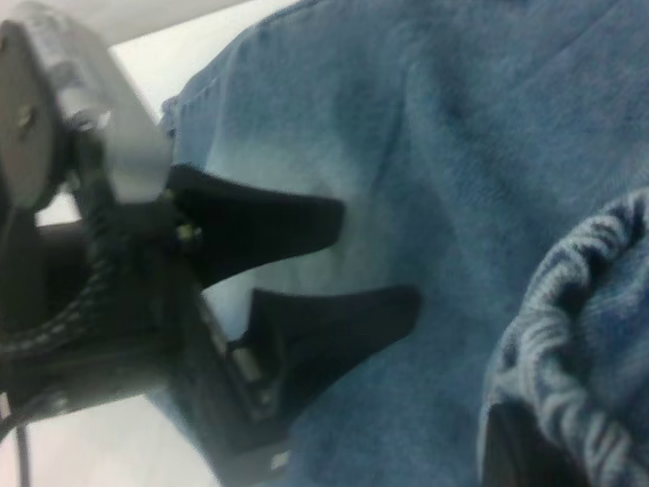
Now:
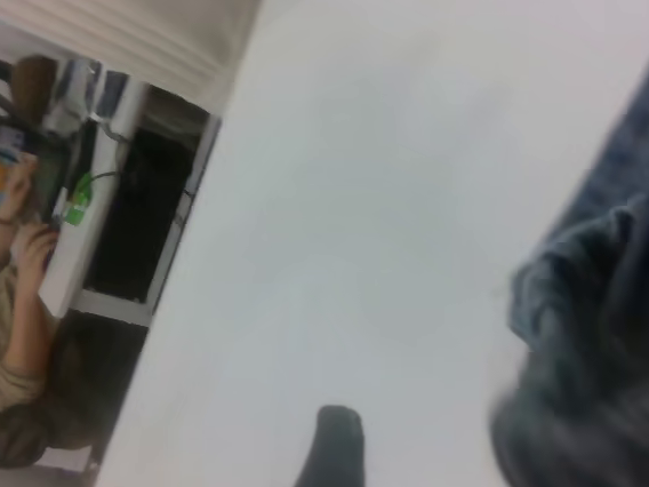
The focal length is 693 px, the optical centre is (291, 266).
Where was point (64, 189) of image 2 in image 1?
out of view
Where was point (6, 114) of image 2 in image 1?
out of view
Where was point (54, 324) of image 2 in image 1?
out of view
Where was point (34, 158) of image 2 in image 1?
out of view
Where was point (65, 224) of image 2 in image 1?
out of view
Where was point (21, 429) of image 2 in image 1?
out of view
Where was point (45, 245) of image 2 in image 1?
out of view
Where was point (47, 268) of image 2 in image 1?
out of view
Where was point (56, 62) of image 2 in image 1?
out of view
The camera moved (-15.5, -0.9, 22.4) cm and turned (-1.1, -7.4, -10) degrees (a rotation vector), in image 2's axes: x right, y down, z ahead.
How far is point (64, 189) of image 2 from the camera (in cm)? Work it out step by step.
Same point in image 1: out of view, so can't triangulate
Depth ≈ 165.8 cm
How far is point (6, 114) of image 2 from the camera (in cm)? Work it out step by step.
Same point in image 1: out of view, so can't triangulate
Depth ≈ 215.4 cm
